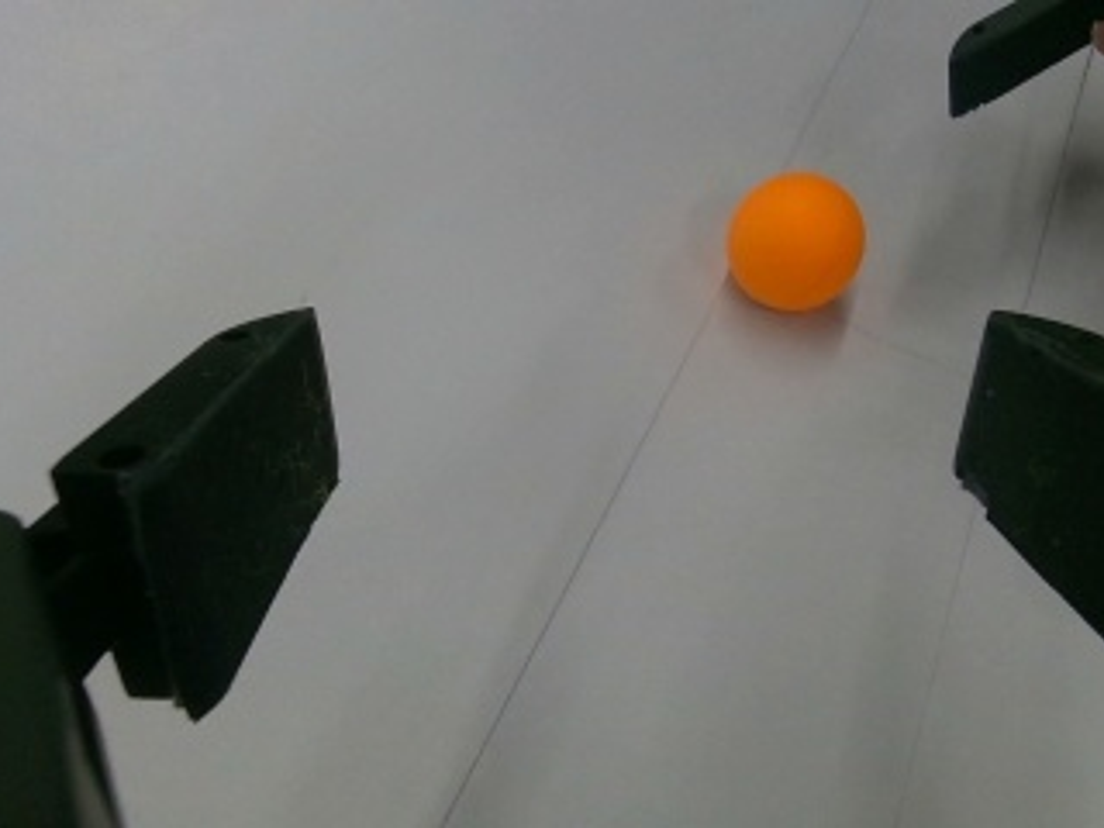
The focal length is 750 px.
The orange ball is approximately 3.8 centimeters in width.
